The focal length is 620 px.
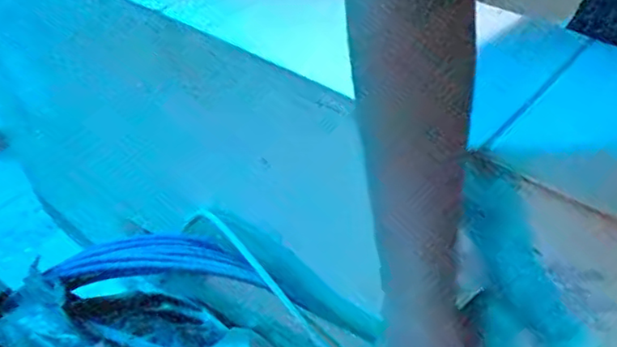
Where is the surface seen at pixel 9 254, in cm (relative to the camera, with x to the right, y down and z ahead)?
(-65.1, 17.7, 134.8)

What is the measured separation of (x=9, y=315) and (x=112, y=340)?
0.379ft

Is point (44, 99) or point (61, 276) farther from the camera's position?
point (44, 99)

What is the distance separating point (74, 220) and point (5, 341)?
78.9 cm

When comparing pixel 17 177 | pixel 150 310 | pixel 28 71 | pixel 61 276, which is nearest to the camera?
pixel 61 276

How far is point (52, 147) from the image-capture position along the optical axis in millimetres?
1127

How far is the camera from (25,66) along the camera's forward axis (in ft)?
3.164

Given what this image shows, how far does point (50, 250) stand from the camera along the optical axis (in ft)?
4.437

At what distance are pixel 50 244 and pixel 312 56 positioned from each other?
34.90 inches

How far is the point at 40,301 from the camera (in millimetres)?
609

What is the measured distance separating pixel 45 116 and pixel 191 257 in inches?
22.32

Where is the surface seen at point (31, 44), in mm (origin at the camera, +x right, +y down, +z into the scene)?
(-403, -188, 901)

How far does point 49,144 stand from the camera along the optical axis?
112.7 centimetres

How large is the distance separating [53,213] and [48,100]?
362 millimetres

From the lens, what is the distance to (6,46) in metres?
0.950

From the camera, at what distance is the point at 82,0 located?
0.717 metres

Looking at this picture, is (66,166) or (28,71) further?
(66,166)

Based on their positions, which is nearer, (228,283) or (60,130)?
(228,283)

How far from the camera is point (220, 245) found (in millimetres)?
642

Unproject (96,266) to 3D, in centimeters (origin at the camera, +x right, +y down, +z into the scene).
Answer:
(-20.3, 8.9, 59.3)

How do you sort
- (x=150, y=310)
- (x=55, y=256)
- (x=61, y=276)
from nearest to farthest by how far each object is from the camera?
(x=61, y=276), (x=150, y=310), (x=55, y=256)

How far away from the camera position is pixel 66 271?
595 mm

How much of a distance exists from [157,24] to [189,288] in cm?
31.1
